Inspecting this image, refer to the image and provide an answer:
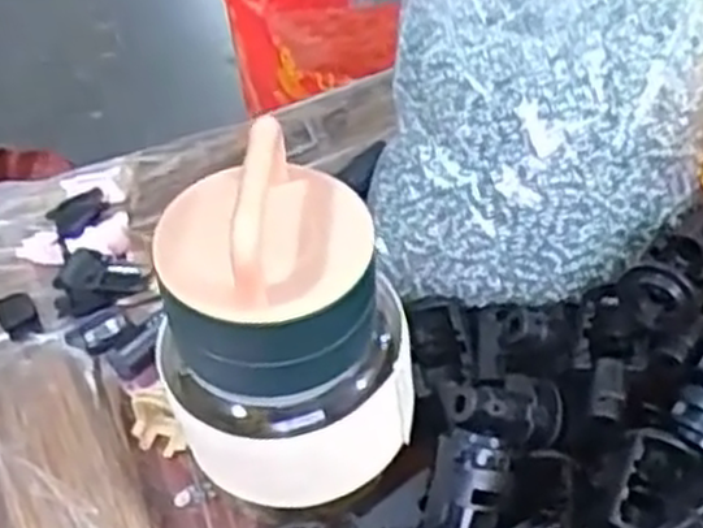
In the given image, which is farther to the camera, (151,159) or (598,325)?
(151,159)

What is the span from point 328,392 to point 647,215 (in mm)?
130

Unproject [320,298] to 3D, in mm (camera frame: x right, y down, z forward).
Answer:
(-8, 9, 260)

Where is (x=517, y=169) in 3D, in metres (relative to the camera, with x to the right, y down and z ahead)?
(0.055, -0.031, 0.324)

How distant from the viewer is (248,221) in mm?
247

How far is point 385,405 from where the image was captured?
29.9 centimetres

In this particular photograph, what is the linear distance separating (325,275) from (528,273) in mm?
103

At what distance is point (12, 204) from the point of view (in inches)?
16.77

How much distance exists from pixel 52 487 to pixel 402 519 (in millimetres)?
121

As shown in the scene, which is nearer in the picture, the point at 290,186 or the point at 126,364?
the point at 290,186

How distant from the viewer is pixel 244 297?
0.848 ft

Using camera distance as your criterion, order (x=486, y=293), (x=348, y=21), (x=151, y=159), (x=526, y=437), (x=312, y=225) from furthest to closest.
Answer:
(x=348, y=21)
(x=151, y=159)
(x=486, y=293)
(x=526, y=437)
(x=312, y=225)

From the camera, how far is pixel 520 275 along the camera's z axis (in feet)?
1.125

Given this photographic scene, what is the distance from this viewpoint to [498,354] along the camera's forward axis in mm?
344

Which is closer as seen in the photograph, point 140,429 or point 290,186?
point 290,186

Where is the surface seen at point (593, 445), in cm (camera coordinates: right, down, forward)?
(8.1, 6.1, 32.1)

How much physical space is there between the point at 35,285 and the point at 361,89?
15.6 cm

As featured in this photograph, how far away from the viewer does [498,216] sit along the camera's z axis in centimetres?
33.1

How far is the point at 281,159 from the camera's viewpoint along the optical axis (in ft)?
0.920

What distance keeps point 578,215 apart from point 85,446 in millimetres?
188

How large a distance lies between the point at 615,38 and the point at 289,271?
5.73 inches

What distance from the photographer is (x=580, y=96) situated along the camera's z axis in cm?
31.8

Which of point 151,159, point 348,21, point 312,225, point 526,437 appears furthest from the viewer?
point 348,21
